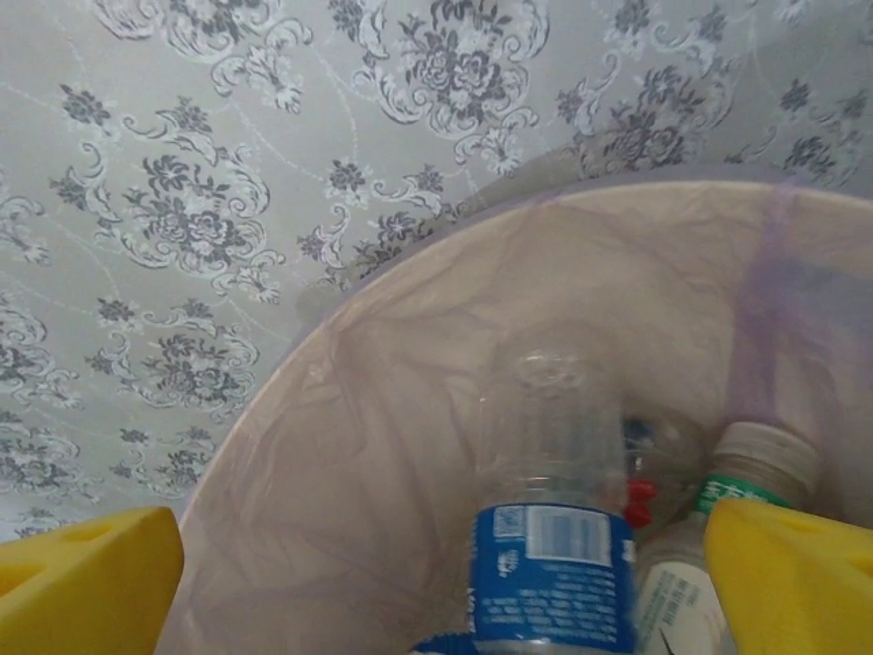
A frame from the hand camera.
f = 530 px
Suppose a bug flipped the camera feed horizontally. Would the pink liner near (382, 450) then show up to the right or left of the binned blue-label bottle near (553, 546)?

right

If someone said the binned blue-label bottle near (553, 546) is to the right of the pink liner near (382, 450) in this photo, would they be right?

yes

